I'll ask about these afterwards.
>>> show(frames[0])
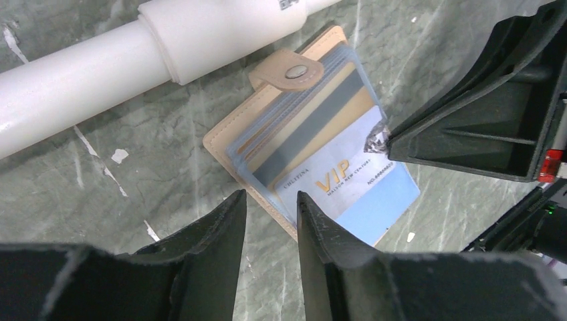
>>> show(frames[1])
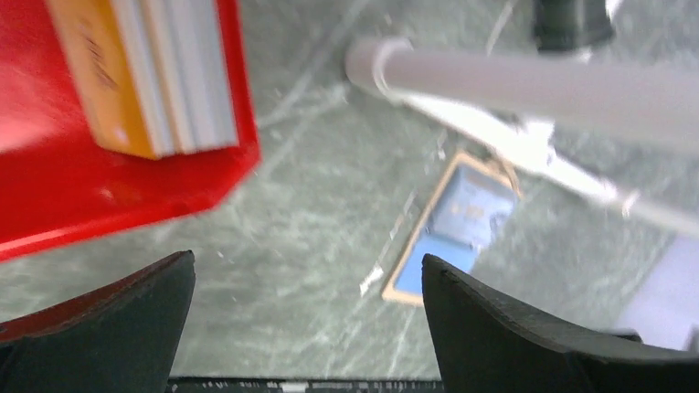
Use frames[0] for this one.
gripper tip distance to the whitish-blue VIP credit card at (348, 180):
0.065 metres
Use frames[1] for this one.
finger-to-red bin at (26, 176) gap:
0.176 metres
